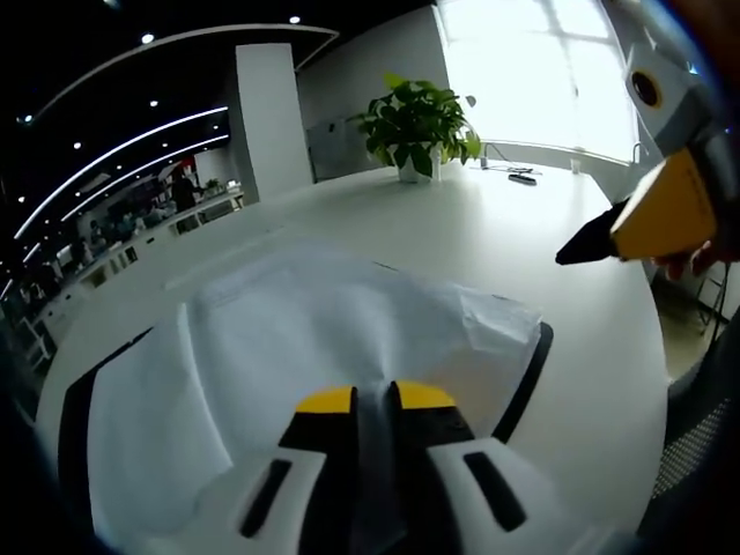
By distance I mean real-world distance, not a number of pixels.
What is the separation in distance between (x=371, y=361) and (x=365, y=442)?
2.01 inches

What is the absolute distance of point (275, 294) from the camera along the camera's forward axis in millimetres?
216

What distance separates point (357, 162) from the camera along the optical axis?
9.372 ft

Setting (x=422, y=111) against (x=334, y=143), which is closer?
(x=422, y=111)

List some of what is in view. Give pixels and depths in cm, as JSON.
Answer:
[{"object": "plant", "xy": [419, 115], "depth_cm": 54.3}]

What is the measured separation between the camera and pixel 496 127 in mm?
1662

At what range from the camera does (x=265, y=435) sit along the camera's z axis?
9.6 cm

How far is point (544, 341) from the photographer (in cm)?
13.2

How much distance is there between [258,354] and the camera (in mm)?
146

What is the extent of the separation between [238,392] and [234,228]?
1.851ft

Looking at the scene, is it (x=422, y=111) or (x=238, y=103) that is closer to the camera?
(x=422, y=111)

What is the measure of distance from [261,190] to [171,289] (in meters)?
2.487

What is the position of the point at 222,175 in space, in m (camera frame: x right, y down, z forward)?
(-3.692, -2.499, 4.763)

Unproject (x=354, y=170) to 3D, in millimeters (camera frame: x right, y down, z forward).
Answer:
(-243, -1386, 2953)

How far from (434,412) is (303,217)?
0.488 metres

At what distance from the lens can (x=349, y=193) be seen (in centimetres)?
68.4

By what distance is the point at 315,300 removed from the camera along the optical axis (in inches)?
7.94

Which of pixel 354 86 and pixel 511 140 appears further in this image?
pixel 354 86
